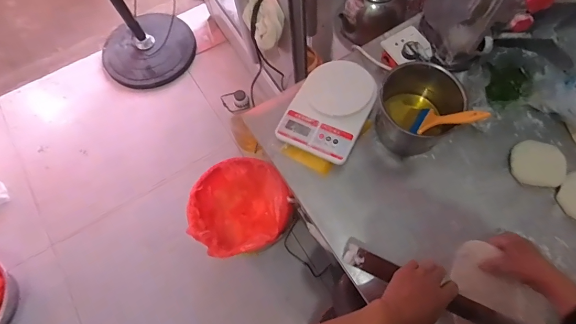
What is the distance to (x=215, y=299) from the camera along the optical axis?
5.061ft

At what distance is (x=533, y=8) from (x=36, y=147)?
73.88 inches

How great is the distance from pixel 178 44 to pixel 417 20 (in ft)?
4.037

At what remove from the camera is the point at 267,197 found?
1202 millimetres

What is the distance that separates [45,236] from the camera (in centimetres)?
145.1

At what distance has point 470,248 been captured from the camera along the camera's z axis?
22.80 inches

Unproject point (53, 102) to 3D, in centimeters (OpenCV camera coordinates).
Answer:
(-110.1, -28.5, 171.7)

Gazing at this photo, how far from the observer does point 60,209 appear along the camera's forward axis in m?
1.497

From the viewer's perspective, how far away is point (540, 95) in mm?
636

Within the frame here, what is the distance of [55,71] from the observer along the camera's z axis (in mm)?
1772

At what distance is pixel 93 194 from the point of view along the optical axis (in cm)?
152.3

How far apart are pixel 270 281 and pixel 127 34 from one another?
54.33 inches

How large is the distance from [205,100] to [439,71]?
3.965 feet

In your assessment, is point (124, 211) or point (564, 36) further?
point (124, 211)

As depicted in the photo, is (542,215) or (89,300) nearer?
(542,215)

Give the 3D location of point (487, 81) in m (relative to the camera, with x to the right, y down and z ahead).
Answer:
(0.416, -0.167, 0.669)

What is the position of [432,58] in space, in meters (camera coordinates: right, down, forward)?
(0.288, -0.205, 0.649)

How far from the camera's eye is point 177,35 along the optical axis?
169.6 centimetres

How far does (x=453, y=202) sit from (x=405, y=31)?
373 mm

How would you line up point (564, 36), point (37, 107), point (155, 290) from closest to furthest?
point (564, 36)
point (155, 290)
point (37, 107)

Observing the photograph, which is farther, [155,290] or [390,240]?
[155,290]

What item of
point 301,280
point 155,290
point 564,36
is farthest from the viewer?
point 155,290

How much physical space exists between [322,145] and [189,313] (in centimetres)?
117.4
